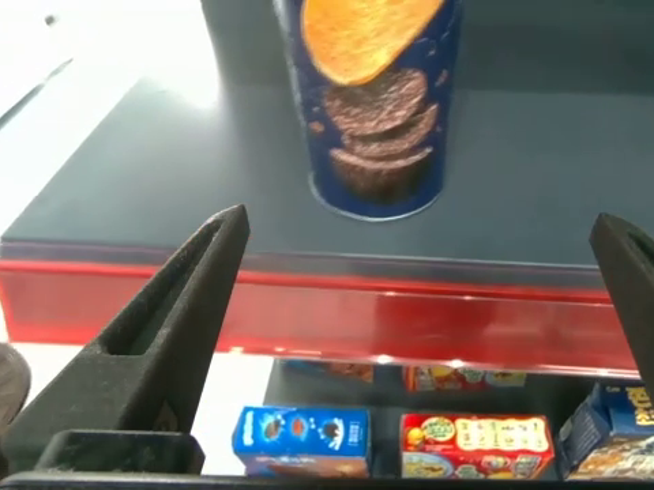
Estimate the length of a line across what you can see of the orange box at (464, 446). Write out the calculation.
True size ≈ 15.1 cm
Edges: (401, 446), (552, 446)
Size in pixels = 552 − 401 = 151 px
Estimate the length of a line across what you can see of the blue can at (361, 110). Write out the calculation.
True size ≈ 6.1 cm
Edges: (299, 110), (448, 110)
Size in pixels = 448 − 299 = 149 px
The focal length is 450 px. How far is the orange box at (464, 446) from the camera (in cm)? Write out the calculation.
Distance from the camera = focal length × true size / size in pixels = 450 × 15.1 / 151 = 45.0 cm
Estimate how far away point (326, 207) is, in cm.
21.1
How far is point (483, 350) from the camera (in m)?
0.195
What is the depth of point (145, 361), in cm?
7.7
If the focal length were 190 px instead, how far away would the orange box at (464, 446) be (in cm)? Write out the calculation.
Distance from the camera = focal length × true size / size in pixels = 190 × 15.1 / 151 = 19.0 cm
